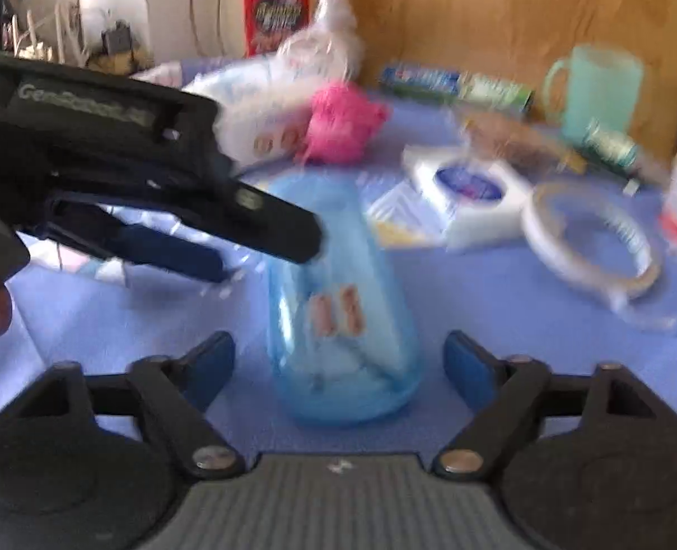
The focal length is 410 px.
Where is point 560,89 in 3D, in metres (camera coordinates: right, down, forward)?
(0.253, -0.205, 0.391)

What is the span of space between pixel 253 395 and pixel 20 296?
180mm

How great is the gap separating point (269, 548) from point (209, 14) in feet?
3.004

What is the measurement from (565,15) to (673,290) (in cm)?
39.0

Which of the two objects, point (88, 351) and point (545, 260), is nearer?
point (88, 351)

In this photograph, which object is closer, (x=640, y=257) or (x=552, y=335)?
(x=552, y=335)

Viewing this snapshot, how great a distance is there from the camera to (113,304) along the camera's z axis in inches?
8.15

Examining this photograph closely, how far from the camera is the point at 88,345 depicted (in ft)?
0.603

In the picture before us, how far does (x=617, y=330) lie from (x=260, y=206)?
0.180 meters

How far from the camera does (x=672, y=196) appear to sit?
0.234m

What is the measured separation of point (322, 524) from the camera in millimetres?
47

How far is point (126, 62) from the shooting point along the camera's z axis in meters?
0.638

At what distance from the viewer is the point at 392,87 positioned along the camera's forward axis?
19.99 inches

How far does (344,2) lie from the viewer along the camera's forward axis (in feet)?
1.467

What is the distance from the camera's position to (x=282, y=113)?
31.2 centimetres

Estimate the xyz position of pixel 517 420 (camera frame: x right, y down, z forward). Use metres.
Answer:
(0.032, 0.027, 0.068)

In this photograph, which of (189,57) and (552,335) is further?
(189,57)

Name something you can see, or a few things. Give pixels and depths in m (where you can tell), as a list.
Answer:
- teal mug [596, 93]: 0.339 m
- red box [276, 6]: 0.474 m
- clear ring-shaped lid [596, 238]
- clear blue soft plastic pack [344, 317]
- white tissue pack [467, 194]: 0.259 m
- blue tablecloth [573, 356]: 0.168 m
